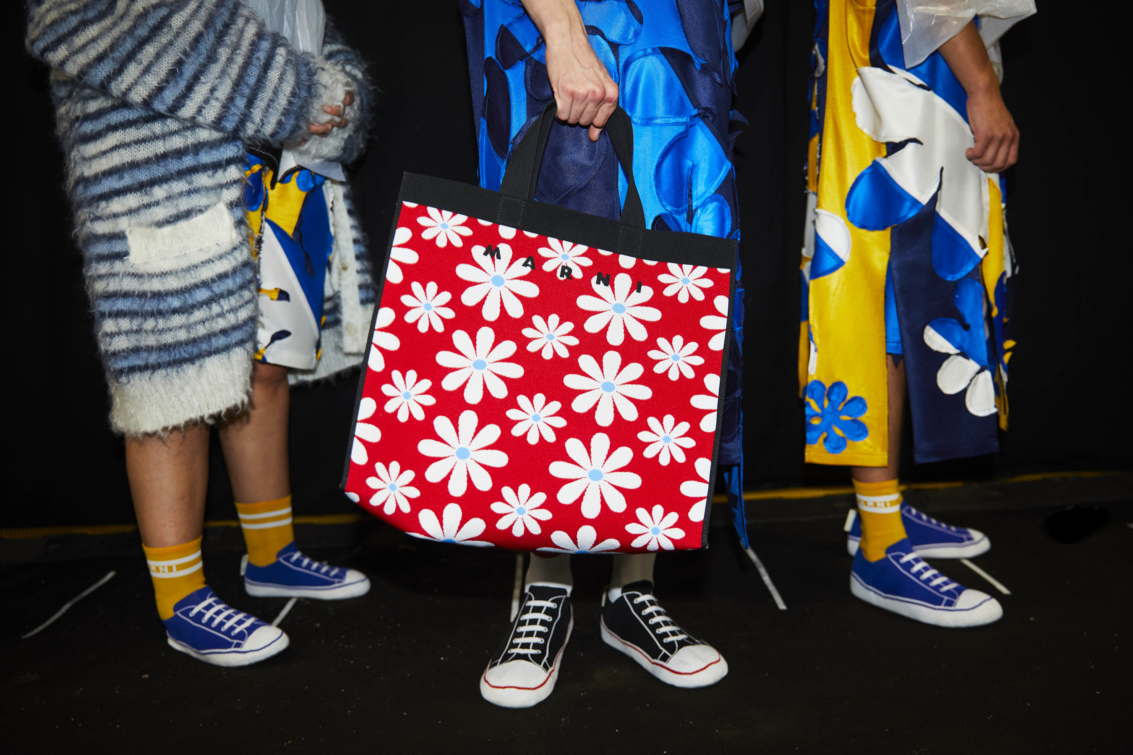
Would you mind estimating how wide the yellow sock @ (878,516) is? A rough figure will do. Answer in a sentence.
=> I'd estimate 7 cm.
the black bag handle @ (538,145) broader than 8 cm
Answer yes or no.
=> yes
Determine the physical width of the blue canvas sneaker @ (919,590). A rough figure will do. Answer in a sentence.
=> I'd put it at 9 cm.
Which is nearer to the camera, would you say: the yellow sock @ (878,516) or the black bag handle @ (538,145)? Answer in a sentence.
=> I'd say the black bag handle.
